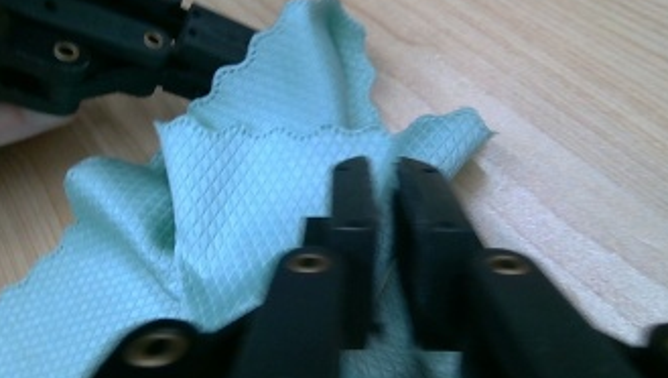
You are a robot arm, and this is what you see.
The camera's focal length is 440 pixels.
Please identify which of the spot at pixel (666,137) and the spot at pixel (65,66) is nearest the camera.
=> The spot at pixel (65,66) is closest.
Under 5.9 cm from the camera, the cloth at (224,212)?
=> No
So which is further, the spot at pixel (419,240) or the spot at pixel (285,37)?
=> The spot at pixel (285,37) lies farther out.
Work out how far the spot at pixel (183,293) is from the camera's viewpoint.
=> Close to 10.9 cm.
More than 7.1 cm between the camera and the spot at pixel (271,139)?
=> Yes
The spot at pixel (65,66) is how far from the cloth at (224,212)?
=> That's roughly 5.1 cm.
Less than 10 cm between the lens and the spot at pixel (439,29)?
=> No
